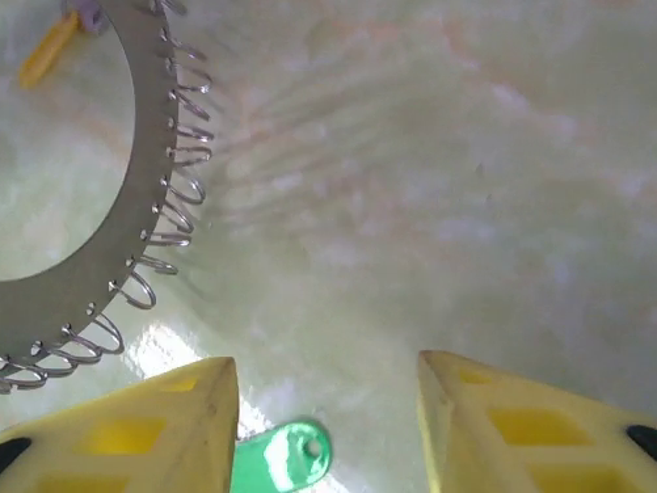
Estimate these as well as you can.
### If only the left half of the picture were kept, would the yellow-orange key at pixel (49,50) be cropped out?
No.

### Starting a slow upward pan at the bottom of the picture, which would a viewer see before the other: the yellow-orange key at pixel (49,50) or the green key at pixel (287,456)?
The green key.

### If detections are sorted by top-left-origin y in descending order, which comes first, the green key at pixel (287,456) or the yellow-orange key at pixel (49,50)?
The green key.

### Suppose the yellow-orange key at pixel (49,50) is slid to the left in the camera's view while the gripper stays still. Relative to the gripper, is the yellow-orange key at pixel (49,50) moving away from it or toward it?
Away from it.

